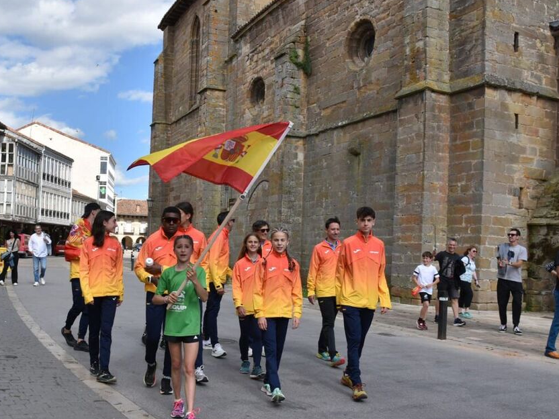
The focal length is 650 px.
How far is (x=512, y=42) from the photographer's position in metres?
15.1

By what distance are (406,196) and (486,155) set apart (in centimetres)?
217

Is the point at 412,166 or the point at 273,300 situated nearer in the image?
the point at 273,300

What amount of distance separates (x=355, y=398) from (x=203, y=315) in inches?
124

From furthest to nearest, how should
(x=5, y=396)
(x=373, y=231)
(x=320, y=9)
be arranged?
(x=320, y=9)
(x=373, y=231)
(x=5, y=396)

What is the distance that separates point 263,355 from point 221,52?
2291 centimetres

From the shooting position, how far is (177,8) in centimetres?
3535

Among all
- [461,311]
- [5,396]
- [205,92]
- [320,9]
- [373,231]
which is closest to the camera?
[5,396]

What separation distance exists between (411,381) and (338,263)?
1.52 m

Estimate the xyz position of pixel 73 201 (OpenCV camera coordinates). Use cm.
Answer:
(-2422, -91, 7652)

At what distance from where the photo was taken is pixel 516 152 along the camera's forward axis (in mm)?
15157

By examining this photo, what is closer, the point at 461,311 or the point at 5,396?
the point at 5,396

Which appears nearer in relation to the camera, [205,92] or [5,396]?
[5,396]

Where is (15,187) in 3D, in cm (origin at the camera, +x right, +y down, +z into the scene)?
(-2306, -197, 5692)

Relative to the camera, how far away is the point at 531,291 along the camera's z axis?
14880 millimetres

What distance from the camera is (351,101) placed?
19437mm

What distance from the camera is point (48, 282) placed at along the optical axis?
20.8 metres

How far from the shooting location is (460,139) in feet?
49.9

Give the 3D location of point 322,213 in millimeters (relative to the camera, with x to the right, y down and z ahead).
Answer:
(1377, 139, 20583)

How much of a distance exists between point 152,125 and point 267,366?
109 ft

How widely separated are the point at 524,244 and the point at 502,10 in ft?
18.0

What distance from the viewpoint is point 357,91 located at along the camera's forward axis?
19.1 m

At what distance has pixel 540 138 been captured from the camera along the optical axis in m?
15.6
